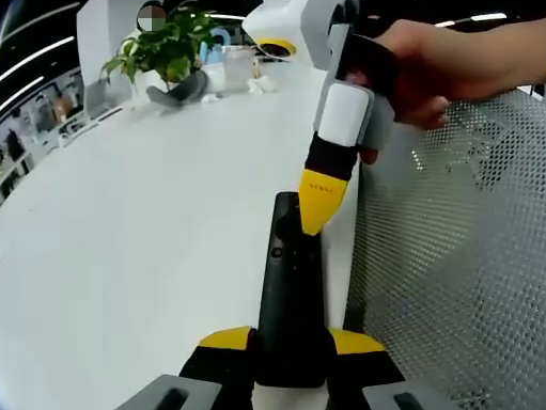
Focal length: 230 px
- Measure how far the slim black remote control located at (289,294) and the spot at (130,114) are from each other.
- 78.0 centimetres
- I want to know how far the slim black remote control located at (289,294) is from the camera.
- 11.7 centimetres
- Could you figure out which of the spot at (147,311) and the spot at (346,234) is farther away?
- the spot at (346,234)
- Estimate, in the real 3D scene, the distance from the white table located at (133,230) to the spot at (147,311).
- 9.7 centimetres
- Range to the spot at (362,353)?
- 7.3 centimetres
